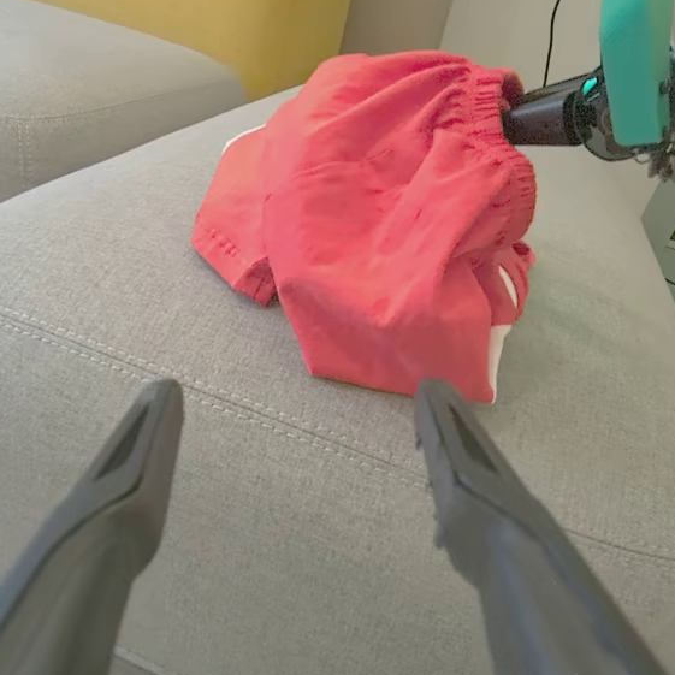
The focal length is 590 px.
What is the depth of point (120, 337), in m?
0.321
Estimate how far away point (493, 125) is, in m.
0.281
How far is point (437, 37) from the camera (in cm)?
119.2
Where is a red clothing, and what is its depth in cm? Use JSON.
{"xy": [362, 219], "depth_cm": 28.1}
